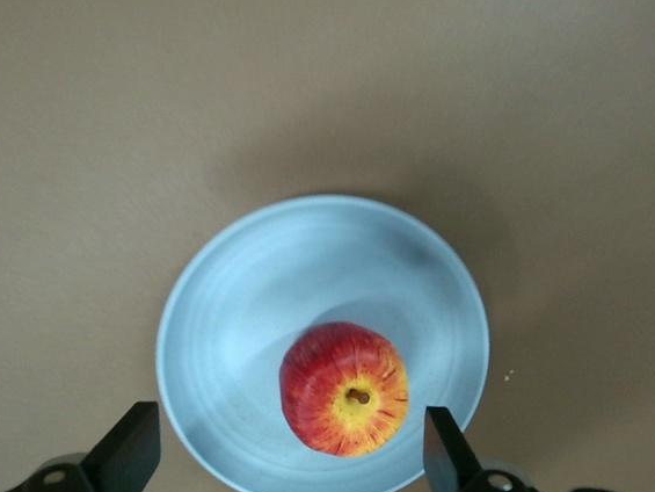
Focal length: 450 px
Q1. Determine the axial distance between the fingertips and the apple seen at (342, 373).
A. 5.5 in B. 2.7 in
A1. B.

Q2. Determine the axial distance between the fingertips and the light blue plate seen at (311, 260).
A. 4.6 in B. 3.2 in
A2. A.

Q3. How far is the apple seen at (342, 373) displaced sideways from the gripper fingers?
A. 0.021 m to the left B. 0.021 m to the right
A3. B.

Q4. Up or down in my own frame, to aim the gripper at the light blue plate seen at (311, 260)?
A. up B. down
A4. A.

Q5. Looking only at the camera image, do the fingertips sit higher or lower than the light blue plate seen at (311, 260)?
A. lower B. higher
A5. A.

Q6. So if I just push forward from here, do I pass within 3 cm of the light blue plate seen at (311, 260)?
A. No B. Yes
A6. A.

